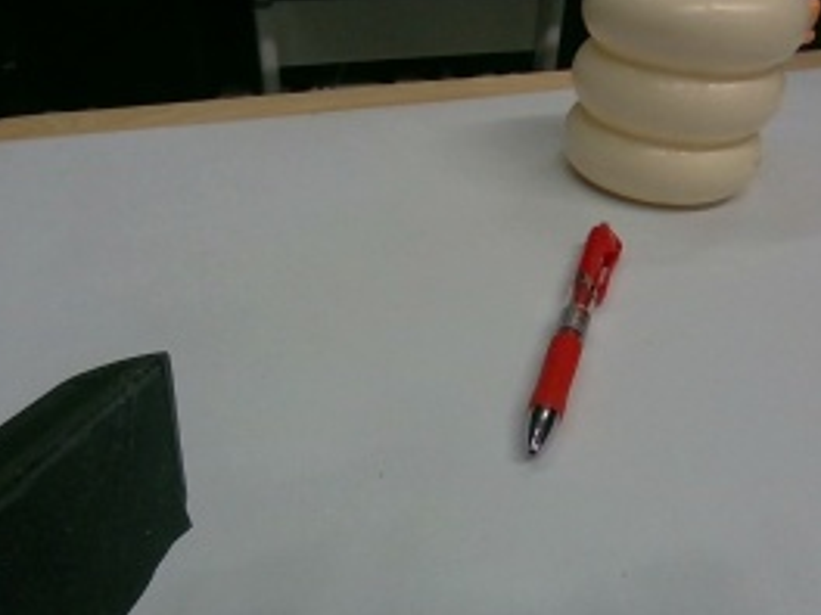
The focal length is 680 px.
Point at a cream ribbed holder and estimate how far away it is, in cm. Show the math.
Position in the image: (679, 79)
Edges: (572, 76), (779, 99)
Size in the image = √((779 - 572)² + (99 - 76)²) = 208 px
Real size ≈ 9.7 cm
Distance from the camera = focal length · real size / size in the image = 680 · 9.7 / 208 = 31.7 cm
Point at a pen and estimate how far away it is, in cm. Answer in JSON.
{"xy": [601, 253], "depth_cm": 29.0}
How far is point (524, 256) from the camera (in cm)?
30.4
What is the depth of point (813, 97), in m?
0.49
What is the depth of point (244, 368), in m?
0.24
